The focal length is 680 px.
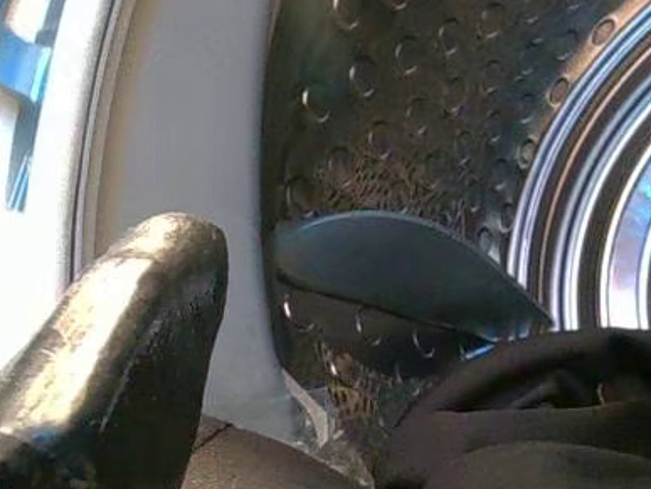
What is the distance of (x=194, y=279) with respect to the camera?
8.3 centimetres

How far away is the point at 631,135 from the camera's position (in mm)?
587

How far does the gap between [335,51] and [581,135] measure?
0.300 m

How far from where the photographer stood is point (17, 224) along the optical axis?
199 millimetres

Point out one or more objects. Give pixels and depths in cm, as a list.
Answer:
- washing machine drum [486, 83]: 50.5 cm

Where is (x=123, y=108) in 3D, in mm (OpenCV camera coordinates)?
(-58, -39, 198)

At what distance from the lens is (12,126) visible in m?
0.209

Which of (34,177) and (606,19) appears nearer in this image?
(34,177)

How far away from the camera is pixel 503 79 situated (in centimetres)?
52.0

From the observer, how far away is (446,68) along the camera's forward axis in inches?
18.21

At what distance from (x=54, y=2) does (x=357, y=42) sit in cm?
21.9

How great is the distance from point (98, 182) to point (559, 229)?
1.634 feet

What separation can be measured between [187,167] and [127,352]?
0.159m

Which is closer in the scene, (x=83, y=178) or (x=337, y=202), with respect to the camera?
(x=83, y=178)

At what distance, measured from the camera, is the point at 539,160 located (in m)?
0.593

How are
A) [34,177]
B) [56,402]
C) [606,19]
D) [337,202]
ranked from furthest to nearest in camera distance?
[606,19] → [337,202] → [34,177] → [56,402]

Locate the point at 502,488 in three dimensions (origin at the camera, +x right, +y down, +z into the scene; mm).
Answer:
(32, 44, 121)

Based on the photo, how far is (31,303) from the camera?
0.175 meters
